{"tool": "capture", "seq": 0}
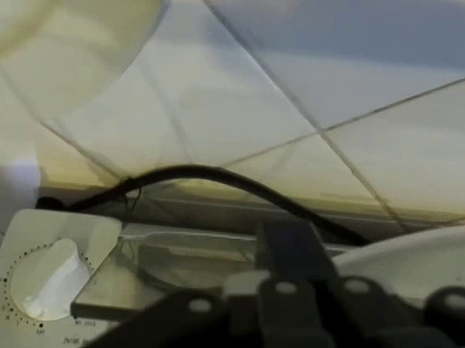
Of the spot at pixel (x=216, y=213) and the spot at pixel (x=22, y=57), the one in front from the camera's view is the spot at pixel (x=22, y=57).
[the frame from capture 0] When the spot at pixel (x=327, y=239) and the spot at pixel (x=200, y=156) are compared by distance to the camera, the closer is the spot at pixel (x=200, y=156).
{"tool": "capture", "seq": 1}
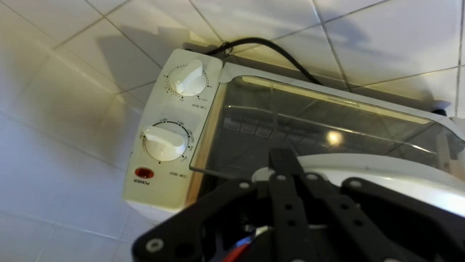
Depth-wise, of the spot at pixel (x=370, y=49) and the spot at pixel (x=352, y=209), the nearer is the spot at pixel (x=352, y=209).
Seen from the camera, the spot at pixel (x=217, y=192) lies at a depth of 11.4cm.
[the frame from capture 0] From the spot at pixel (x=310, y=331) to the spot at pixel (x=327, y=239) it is 26.1cm.
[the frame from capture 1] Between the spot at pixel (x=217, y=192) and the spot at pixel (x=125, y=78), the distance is 35.7cm.
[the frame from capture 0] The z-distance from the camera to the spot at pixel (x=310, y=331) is 10.6cm.
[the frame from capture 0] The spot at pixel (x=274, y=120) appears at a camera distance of 28.7cm.
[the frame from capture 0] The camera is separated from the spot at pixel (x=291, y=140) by 29.8cm.
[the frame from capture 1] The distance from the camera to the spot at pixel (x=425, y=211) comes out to 10.0cm.
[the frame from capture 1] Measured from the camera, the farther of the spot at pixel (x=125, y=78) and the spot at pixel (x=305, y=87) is the spot at pixel (x=125, y=78).
